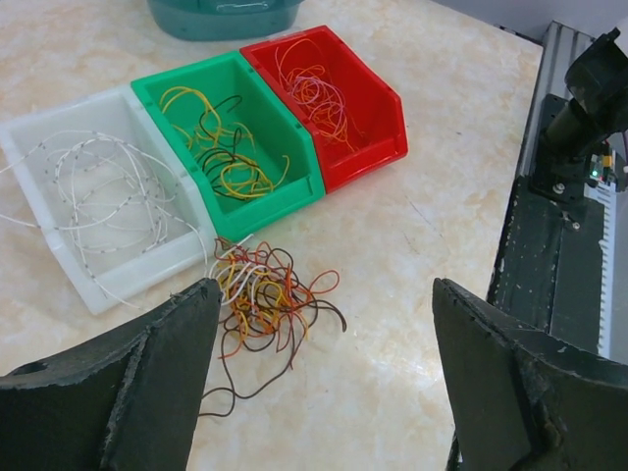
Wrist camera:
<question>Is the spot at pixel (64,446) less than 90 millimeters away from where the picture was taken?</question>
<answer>yes</answer>
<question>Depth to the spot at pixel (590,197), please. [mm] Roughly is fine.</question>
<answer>531 millimeters</answer>
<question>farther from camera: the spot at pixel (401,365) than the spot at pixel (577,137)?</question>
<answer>no</answer>
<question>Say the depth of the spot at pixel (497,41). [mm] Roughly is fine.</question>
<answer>682 millimeters</answer>
